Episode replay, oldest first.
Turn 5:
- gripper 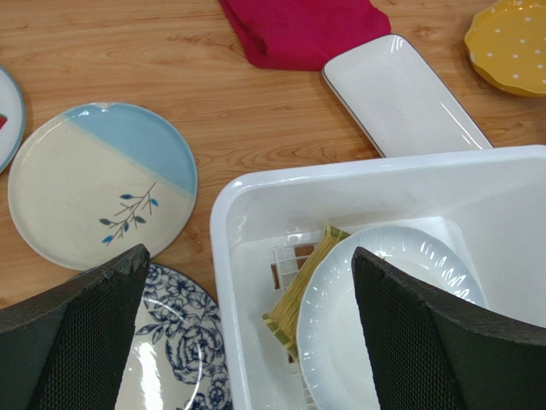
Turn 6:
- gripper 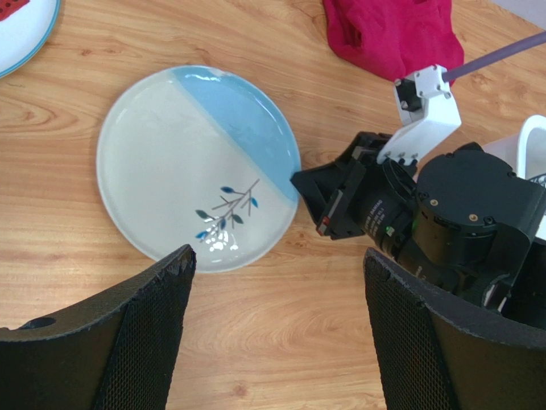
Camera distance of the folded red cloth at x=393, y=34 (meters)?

about 0.457 m

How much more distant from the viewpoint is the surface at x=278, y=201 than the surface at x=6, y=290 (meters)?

about 0.106 m

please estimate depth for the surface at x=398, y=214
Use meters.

about 0.287 m

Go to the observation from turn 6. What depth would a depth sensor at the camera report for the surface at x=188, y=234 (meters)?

about 0.362 m

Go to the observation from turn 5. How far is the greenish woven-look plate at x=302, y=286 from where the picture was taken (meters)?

about 0.384 m

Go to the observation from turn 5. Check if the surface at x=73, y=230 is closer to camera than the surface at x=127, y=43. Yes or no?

yes

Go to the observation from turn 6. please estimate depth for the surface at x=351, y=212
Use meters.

about 0.321 m

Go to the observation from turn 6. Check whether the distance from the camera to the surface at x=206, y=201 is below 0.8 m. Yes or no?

yes

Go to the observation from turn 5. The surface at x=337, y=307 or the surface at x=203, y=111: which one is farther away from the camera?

the surface at x=203, y=111

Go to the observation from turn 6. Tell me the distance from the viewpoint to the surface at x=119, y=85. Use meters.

about 0.355 m

